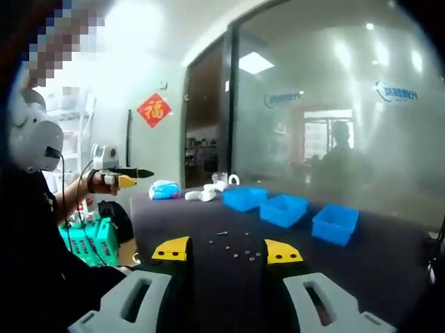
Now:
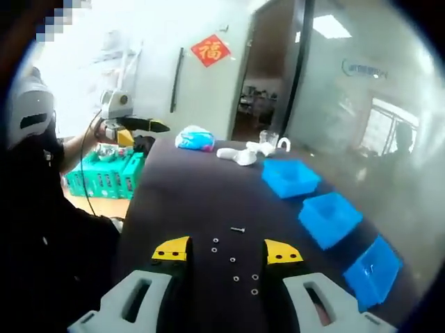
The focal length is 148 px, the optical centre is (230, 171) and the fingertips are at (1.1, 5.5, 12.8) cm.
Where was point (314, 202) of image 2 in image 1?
[268, 203]
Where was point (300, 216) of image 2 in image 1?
[262, 215]
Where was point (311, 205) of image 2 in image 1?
[266, 205]
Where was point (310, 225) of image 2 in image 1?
[271, 217]
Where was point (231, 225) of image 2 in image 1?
[217, 232]
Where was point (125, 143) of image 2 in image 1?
[127, 185]
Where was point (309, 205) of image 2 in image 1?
[264, 204]
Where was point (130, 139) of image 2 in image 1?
[131, 181]
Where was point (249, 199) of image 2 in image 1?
[221, 217]
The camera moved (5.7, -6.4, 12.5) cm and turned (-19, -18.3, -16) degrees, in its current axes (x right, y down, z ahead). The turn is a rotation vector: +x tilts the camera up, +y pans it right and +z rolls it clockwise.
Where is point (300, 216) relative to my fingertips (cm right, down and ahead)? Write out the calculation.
Match in image 1: (262, 215)
Lens distortion: large, but it mostly cancels out here
Corrected for the turn = (262, 215) rotated by (19, 18.3, 16) degrees = (305, 181)
Disparity in y = 181 − 216 = -35 px
Pixels from centre = 181 − 171 = 10 px
Depth = (focal length × move down − pixels from centre × move ahead) / disparity = (148 × (-6.4) − 10 × 12.5) / (-35) = (-947.2 − 125) / (-35) = -1072.2 / (-35) = 30.6 cm
Right of the camera ≈ 16.3 cm
Down from the camera ≈ 10.4 cm
From the fingertips = (right, down, depth) − fingertips = (16.3, 10.4, 30.6) − (1.1, 5.5, 12.8) = (15.2, 4.9, 17.8) cm
Is that point where the fingertips would close? no
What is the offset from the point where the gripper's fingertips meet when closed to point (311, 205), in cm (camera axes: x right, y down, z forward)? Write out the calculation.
Match in image 1: (266, 205)
Lens distortion: large, but it mostly cancels out here
Corrected for the turn = (266, 205) rotated by (19, 18.3, 16) degrees = (314, 173)
Disparity in y = 173 − 205 = -32 px
Pixels from centre = 173 − 171 = 2 px
Depth = (focal length × move down − pixels from centre × move ahead) / disparity = (148 × (-6.4) − 2 × 12.5) / (-32) = (-947.2 − 25) / (-32) = -972.2 / (-32) = 30.4 cm
Right of the camera ≈ 19.0 cm
Down from the camera ≈ 7.9 cm
From the fingertips = (right, down, depth) − fingertips = (19.0, 7.9, 30.4) − (1.1, 5.5, 12.8) = (17.9, 2.4, 17.6) cm
Is that point where the fingertips would close? no
